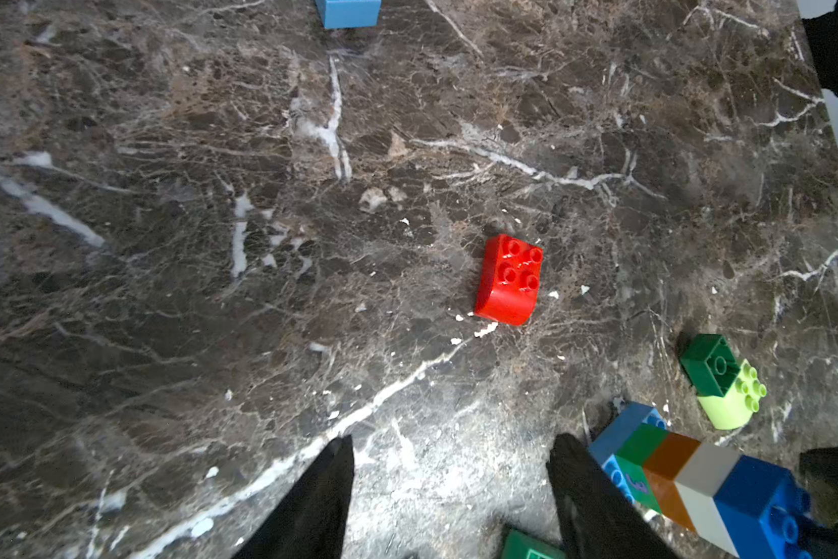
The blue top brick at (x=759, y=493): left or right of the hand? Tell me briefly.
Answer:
I'd say right.
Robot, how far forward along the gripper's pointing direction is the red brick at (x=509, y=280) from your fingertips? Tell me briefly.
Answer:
Approx. 11.3 cm.
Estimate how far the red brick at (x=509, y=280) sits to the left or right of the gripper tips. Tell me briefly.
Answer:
From here, 3.7 cm to the right.
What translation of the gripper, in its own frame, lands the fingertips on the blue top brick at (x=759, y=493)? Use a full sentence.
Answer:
It's 14.2 cm to the right, 7.2 cm down and 3.0 cm forward.
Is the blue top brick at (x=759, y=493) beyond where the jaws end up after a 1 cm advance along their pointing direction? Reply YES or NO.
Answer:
YES.
